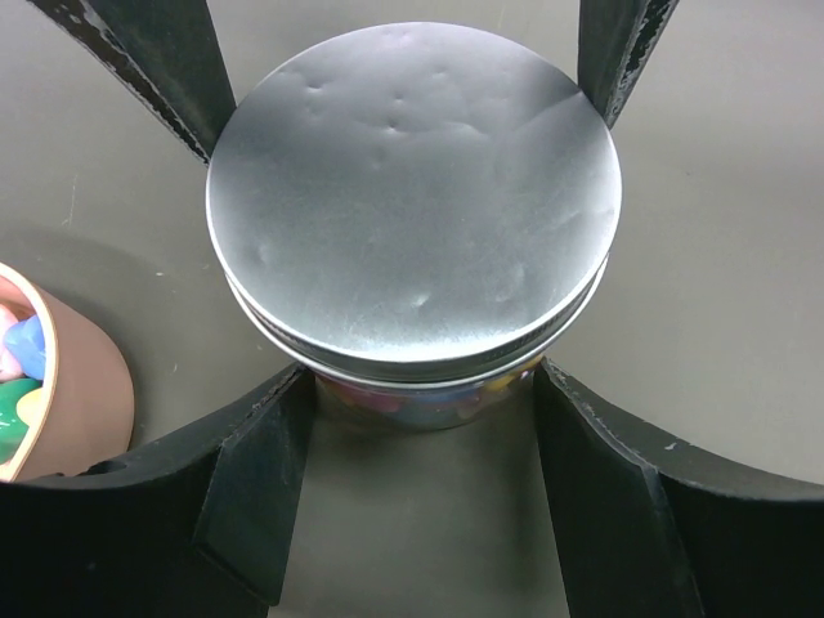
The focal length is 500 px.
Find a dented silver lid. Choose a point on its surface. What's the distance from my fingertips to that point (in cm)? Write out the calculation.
Where the fingertips would meet: pixel (421, 374), depth ≈ 14.9 cm
Dented silver lid: pixel (412, 193), depth ≈ 9.7 cm
Forward = object depth - fingertip depth = 9.7 - 14.9 = -5.2 cm
Right of the fingertips ≈ -0.2 cm
Down from the fingertips ≈ -4.1 cm
Straight-line distance = √(forward² + right² + down²) = √((-5.2)² + (-0.2)² + (-4.1)²) = 6.6 cm
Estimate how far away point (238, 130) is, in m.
0.104
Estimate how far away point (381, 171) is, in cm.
9.9
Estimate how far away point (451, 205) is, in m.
0.096
